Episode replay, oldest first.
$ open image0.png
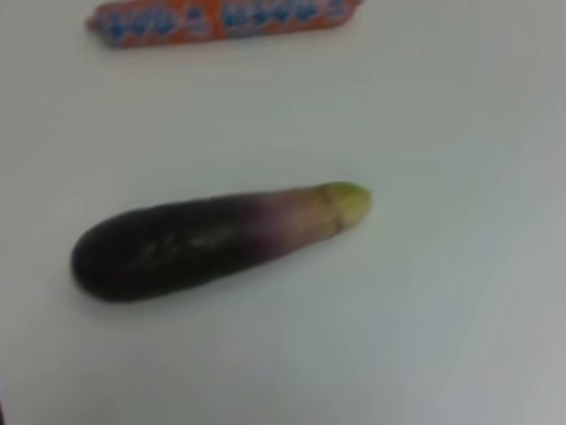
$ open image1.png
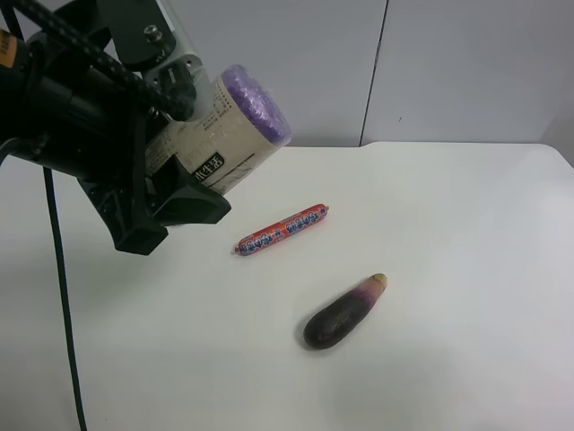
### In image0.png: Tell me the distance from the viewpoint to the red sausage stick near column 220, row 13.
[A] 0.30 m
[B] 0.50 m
[B] 0.50 m

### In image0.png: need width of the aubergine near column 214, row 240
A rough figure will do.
0.04 m.

